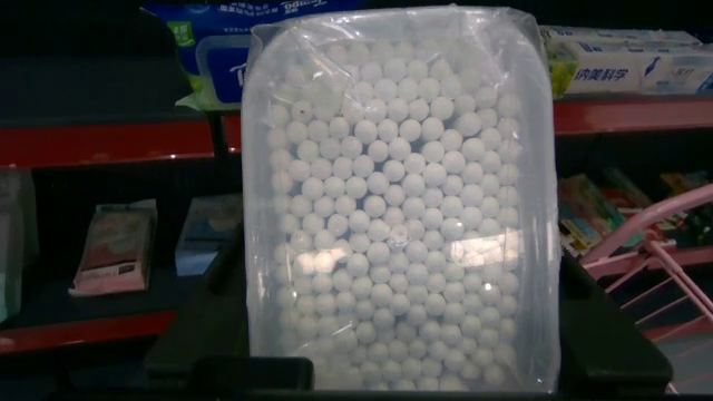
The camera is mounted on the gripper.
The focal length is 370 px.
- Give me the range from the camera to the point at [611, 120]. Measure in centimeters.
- Close to 48.4 cm.
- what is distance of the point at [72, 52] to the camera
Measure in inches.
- 18.6 in.
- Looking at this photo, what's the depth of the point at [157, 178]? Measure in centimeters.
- It's about 81.1 cm away.
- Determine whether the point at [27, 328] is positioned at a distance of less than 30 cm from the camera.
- no
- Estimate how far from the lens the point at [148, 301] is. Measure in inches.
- It's 27.3 in away.
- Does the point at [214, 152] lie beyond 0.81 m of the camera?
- no
